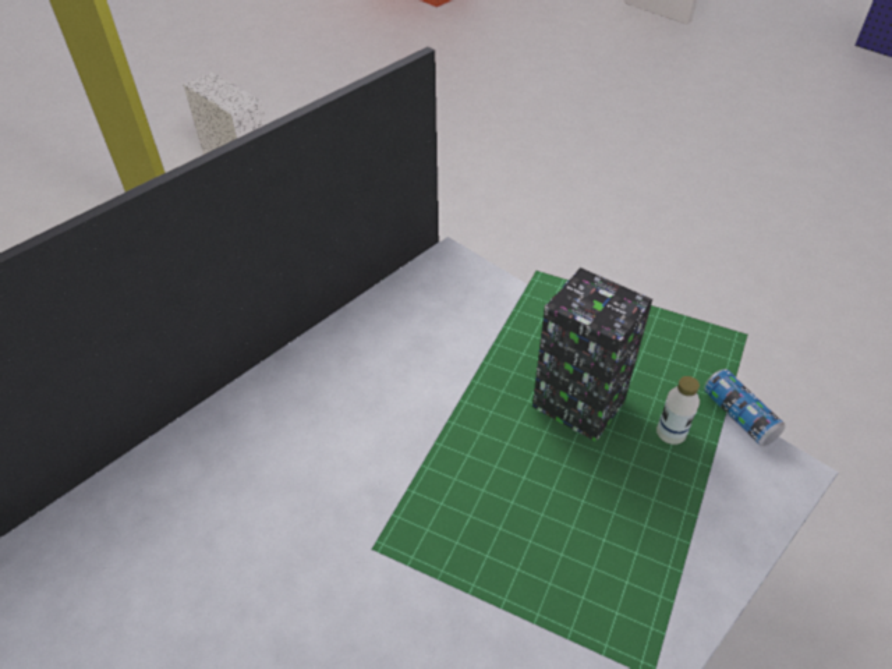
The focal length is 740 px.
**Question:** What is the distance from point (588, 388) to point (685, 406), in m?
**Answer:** 0.151

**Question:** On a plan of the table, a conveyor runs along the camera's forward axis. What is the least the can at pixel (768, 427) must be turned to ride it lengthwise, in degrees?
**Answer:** 28

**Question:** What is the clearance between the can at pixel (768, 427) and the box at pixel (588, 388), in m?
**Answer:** 0.131

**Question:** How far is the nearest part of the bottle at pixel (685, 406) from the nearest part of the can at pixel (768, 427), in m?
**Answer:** 0.069

